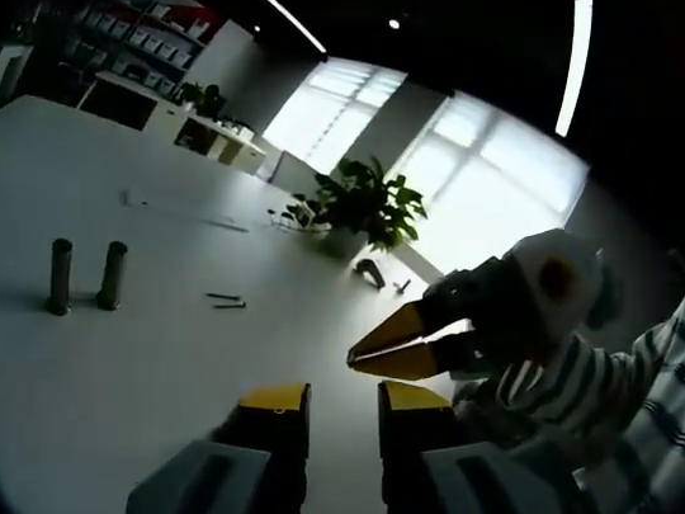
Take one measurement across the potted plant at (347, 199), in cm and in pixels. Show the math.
Actual span: about 39.0 cm
Opposite edges: (316, 176), (402, 240)
Span in pixels = sqrt((402 - 316)^2 + (240 - 176)^2) = 107 px
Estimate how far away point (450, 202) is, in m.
2.42
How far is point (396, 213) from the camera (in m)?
0.88
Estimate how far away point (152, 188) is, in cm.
43.1
